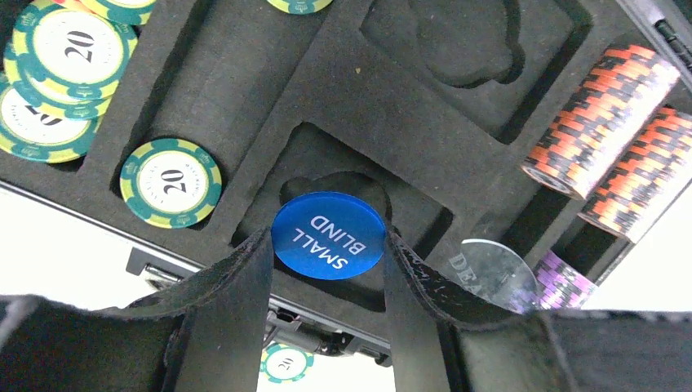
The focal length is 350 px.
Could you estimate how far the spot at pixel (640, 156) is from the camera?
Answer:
About 0.181 m.
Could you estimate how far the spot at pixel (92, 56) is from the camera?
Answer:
About 0.133 m.
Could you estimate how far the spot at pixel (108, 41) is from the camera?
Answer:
About 0.135 m.
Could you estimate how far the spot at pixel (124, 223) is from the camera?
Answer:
About 0.146 m.
